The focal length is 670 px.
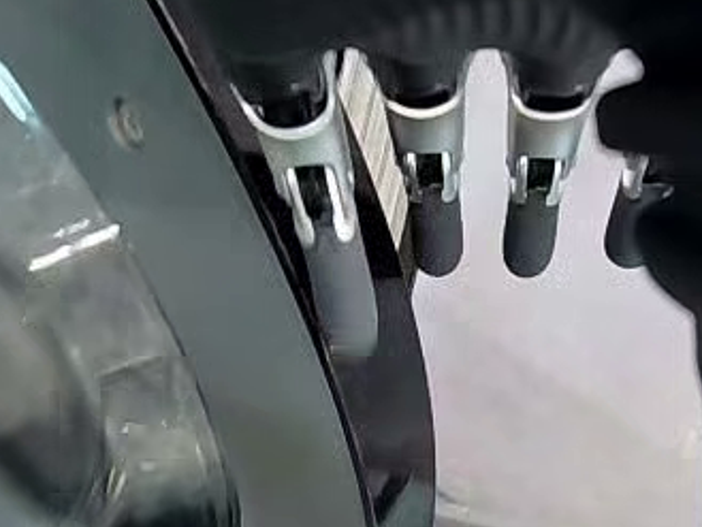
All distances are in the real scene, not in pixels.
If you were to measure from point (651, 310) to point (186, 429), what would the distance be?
697 millimetres

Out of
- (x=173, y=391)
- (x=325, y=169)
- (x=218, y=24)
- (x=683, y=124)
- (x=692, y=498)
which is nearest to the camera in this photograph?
(x=683, y=124)

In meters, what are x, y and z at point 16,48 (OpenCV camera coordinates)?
(-0.061, -0.039, 0.151)

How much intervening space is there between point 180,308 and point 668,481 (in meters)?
0.69

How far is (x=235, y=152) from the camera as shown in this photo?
127mm

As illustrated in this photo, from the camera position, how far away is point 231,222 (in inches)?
5.41

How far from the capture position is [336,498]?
170 mm

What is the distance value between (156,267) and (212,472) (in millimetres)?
85

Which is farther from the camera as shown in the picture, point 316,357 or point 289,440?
point 289,440

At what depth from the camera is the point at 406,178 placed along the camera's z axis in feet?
0.58

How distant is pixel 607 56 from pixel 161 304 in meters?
0.12

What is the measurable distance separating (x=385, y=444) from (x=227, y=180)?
72 mm

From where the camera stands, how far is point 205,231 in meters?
0.14

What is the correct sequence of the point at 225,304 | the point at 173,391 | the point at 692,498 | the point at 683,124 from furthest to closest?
the point at 692,498, the point at 173,391, the point at 225,304, the point at 683,124

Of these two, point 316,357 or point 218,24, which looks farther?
point 316,357

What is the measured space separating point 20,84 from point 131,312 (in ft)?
0.20

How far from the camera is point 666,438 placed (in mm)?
700

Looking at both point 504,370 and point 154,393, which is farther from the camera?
point 504,370

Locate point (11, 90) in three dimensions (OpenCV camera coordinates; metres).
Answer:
(-0.071, -0.035, 0.172)

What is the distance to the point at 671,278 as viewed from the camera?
0.07 metres

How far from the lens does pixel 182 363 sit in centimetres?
18.6

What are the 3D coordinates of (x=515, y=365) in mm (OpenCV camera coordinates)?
(216, 133, 862)

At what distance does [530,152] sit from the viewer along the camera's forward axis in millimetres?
146
